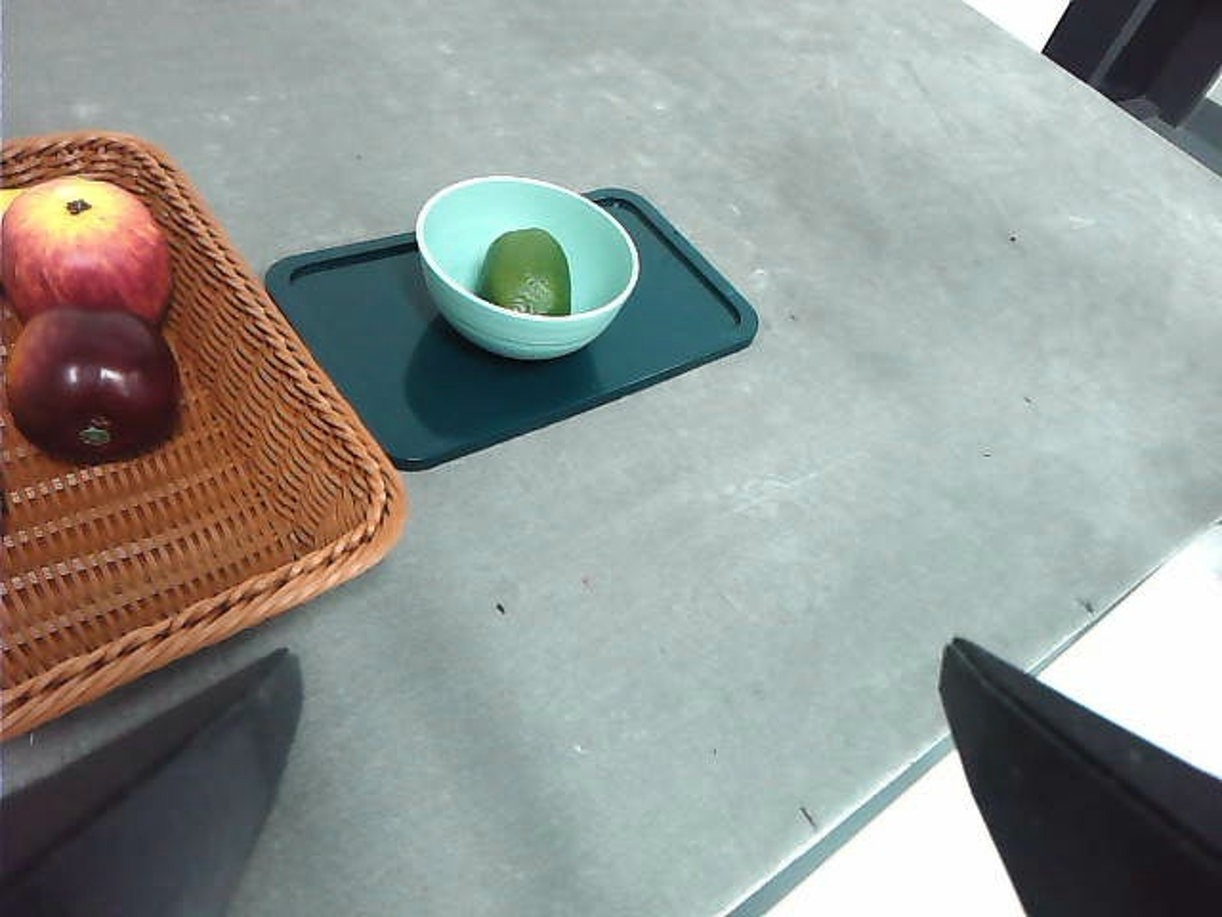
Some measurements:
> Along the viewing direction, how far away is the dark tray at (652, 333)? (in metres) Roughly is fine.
about 0.53 metres
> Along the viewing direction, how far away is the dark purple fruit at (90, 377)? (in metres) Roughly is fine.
about 0.35 metres
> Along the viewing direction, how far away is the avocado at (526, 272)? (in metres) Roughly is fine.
about 0.47 metres
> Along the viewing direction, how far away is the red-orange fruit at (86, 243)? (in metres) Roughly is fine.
about 0.37 metres
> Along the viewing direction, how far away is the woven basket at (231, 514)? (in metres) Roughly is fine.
about 0.38 metres
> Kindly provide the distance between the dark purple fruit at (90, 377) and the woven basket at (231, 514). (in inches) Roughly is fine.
about 3 inches
